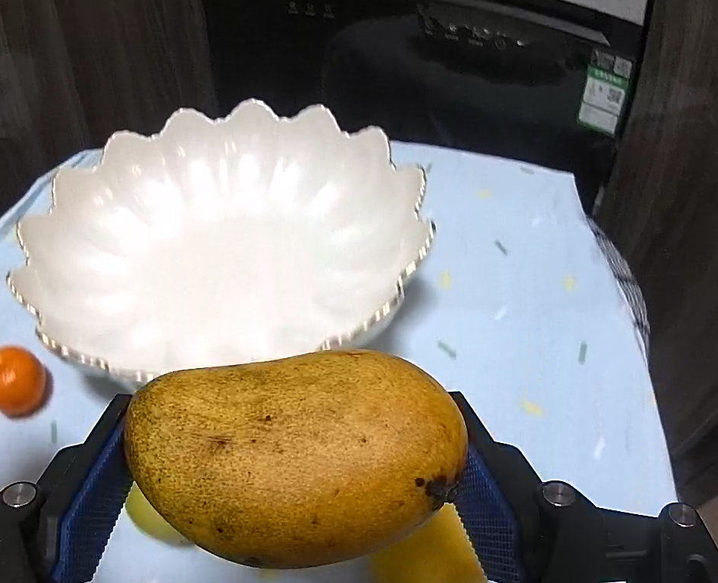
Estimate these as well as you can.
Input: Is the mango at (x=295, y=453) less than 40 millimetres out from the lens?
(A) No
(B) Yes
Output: (A) No
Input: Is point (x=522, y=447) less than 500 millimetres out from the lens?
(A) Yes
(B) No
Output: (A) Yes
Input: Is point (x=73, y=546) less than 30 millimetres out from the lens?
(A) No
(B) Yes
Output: (A) No
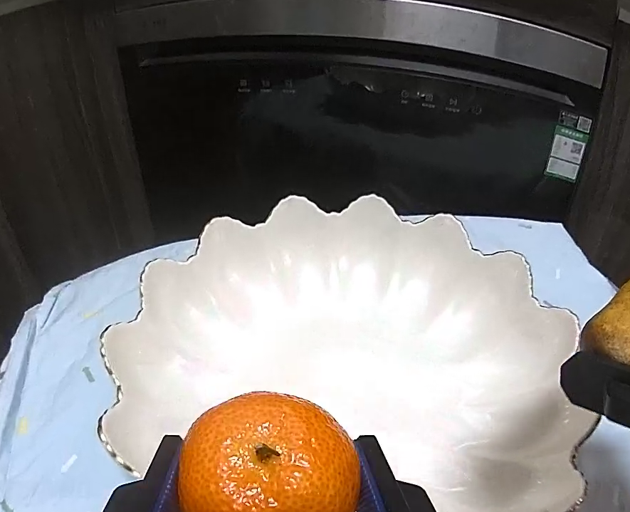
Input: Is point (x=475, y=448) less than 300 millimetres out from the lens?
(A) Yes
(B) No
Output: (A) Yes
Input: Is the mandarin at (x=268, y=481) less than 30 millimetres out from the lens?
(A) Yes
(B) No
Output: (B) No
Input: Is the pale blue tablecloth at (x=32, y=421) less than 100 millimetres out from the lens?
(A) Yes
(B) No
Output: (B) No
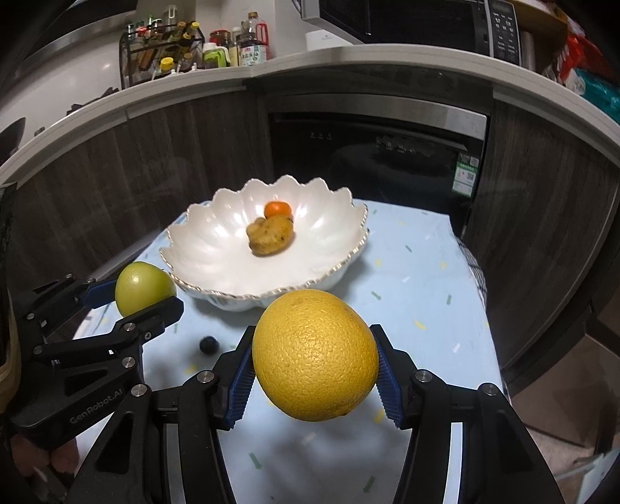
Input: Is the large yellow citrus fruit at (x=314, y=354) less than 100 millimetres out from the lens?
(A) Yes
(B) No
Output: (A) Yes
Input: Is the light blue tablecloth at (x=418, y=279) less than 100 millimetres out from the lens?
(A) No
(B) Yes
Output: (A) No
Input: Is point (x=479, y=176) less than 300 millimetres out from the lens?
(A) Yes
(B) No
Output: (B) No
